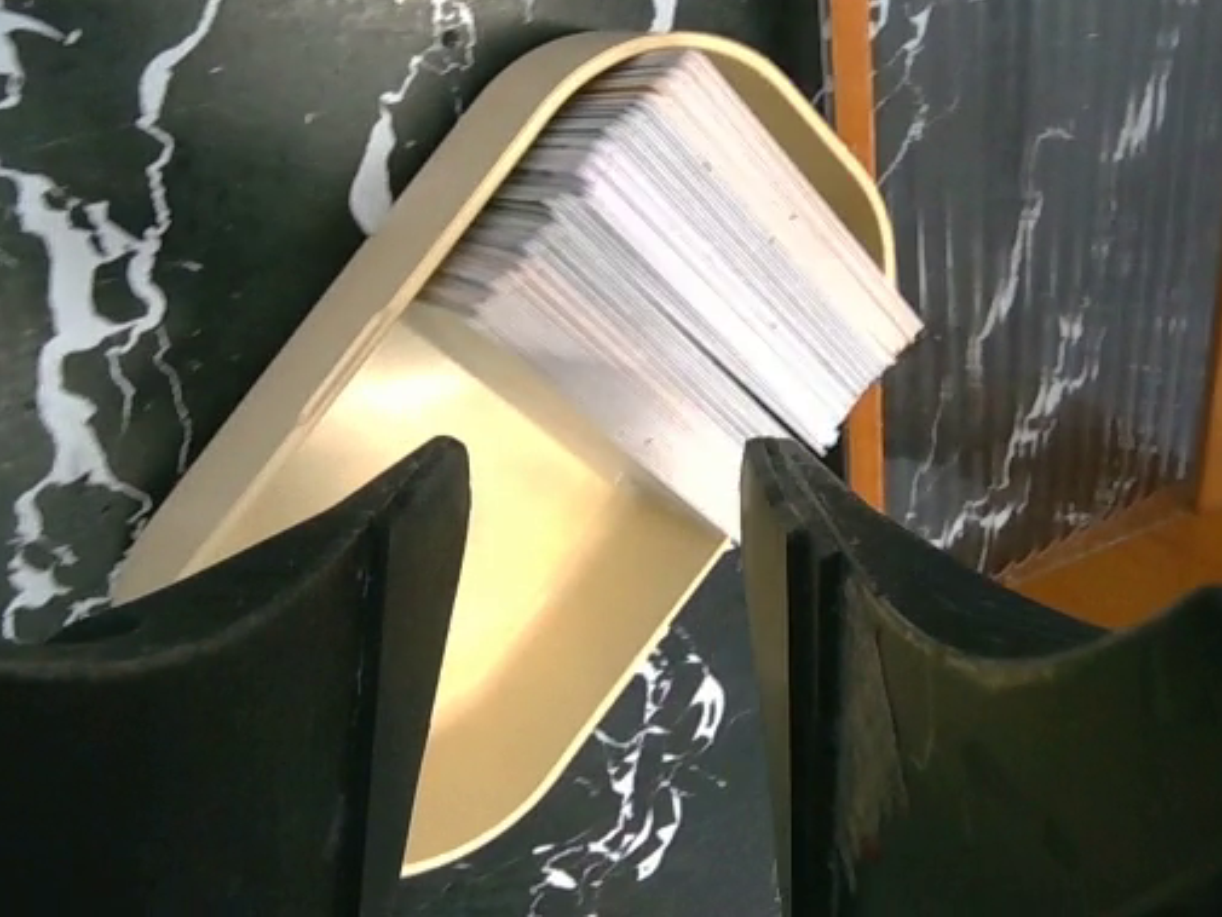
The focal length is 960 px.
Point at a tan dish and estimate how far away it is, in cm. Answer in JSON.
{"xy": [586, 560], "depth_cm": 24.3}
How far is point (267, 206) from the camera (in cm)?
19.2
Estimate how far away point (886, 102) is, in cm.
25.6
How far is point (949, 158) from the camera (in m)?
0.273
